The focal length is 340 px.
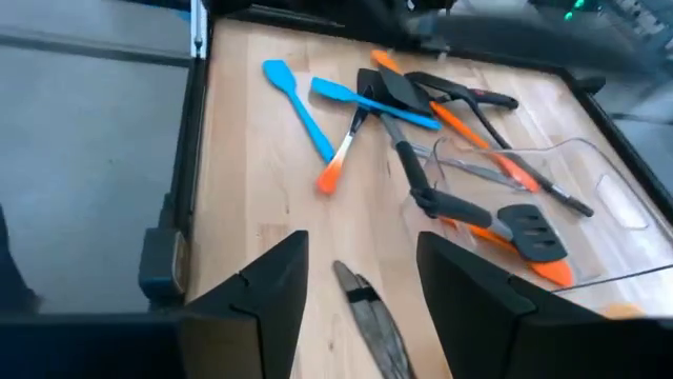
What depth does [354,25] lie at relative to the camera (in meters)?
0.592

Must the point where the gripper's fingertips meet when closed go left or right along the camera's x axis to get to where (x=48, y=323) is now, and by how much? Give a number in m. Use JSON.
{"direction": "left", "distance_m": 0.039}

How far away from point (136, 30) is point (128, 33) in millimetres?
12

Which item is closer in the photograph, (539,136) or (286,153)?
(286,153)

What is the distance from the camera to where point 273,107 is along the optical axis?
0.462 meters

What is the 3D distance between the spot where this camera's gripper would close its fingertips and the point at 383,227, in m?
0.297

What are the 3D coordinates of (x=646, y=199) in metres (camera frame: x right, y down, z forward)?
(0.528, 0.020, 0.574)

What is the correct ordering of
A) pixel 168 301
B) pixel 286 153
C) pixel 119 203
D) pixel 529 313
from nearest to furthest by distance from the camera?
1. pixel 529 313
2. pixel 168 301
3. pixel 119 203
4. pixel 286 153

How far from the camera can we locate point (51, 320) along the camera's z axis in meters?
0.036

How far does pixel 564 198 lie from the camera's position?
20.10 inches

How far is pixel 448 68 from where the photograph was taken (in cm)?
63.8

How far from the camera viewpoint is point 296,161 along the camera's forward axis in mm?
421

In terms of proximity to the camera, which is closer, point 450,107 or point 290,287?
point 290,287

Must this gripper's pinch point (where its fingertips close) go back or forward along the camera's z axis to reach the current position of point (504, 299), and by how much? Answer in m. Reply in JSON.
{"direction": "back", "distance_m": 0.045}

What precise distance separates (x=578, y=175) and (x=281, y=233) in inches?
19.99

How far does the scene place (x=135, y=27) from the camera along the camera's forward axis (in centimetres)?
47.9

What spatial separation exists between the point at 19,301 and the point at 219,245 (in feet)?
0.513

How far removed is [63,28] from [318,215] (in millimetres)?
414

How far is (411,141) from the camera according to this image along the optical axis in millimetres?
497

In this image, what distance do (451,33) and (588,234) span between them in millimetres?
445

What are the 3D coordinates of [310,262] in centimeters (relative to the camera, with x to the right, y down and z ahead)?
(-2.5, 7.7, 35.3)

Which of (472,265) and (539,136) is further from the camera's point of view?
(539,136)

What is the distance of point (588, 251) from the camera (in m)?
0.470

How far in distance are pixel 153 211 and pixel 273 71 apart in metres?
0.265

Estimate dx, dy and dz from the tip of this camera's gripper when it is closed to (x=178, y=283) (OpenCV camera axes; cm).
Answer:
(-13.7, 5.9, 16.5)

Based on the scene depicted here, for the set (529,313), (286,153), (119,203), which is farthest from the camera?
(286,153)

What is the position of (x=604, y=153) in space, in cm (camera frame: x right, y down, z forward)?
(49.2, -6.4, 61.9)
